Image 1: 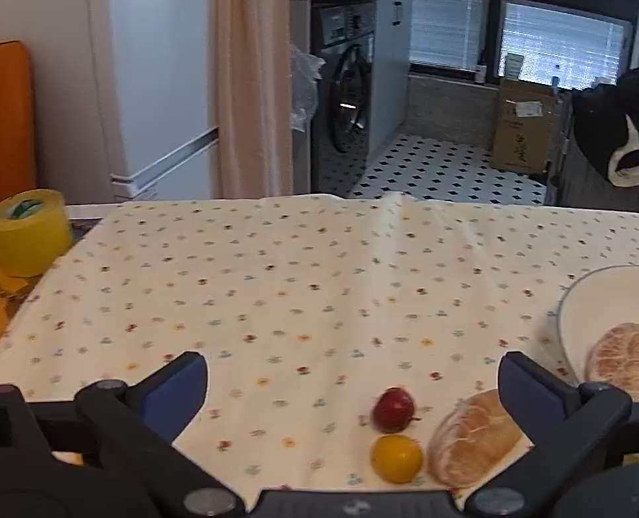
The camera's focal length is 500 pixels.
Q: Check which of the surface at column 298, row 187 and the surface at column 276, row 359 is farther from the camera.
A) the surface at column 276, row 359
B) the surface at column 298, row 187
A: B
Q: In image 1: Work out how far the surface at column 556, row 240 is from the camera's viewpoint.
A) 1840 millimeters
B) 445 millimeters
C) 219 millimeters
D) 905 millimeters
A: B
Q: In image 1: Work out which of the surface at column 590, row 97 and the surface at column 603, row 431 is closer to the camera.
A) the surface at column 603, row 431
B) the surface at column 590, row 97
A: A
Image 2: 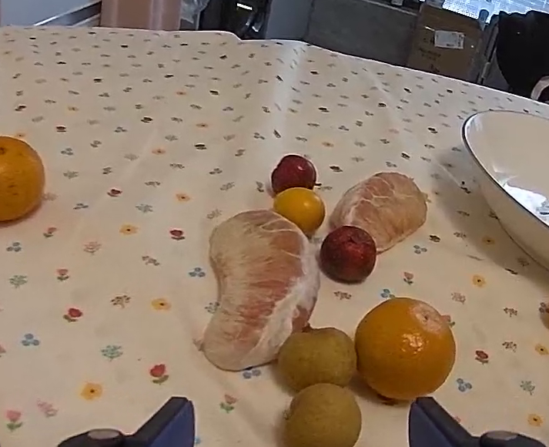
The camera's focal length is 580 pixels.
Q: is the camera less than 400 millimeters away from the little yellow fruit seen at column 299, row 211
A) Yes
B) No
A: A
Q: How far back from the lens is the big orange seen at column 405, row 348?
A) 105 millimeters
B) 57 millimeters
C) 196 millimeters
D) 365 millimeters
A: C
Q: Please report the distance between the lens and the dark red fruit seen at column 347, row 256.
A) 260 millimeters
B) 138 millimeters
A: A
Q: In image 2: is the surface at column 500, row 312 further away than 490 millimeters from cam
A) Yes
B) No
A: B
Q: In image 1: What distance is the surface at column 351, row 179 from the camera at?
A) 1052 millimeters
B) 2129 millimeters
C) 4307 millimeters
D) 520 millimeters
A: B
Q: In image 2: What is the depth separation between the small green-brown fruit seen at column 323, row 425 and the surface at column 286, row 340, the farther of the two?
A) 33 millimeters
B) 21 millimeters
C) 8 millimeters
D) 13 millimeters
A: A
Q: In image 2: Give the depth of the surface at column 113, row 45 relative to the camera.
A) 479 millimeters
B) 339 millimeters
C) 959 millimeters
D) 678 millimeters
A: A
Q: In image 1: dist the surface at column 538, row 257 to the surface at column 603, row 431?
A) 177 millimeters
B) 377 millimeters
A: B
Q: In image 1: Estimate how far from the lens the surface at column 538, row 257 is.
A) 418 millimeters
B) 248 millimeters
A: A
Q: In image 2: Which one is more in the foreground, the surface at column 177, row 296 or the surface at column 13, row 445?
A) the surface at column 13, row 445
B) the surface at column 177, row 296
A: A
